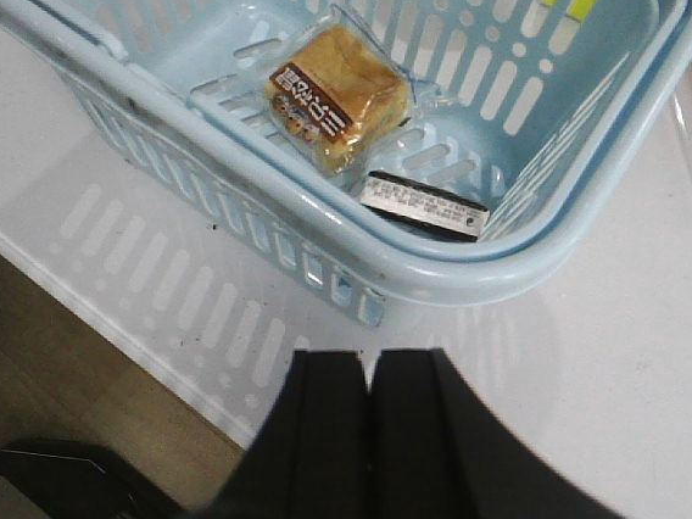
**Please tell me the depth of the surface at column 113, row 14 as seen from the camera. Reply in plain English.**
I'd estimate 37.1 cm.

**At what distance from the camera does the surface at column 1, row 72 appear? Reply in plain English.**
Somewhere near 43.0 cm.

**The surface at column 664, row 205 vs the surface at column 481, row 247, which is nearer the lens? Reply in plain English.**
The closer one is the surface at column 481, row 247.

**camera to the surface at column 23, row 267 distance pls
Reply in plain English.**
38.0 cm or so.

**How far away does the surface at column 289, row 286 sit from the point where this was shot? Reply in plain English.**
The surface at column 289, row 286 sits about 38.5 cm away.

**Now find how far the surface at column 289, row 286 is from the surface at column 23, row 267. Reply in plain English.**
Roughly 16.4 cm in a straight line.

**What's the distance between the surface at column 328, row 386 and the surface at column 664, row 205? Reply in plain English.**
~40.8 cm

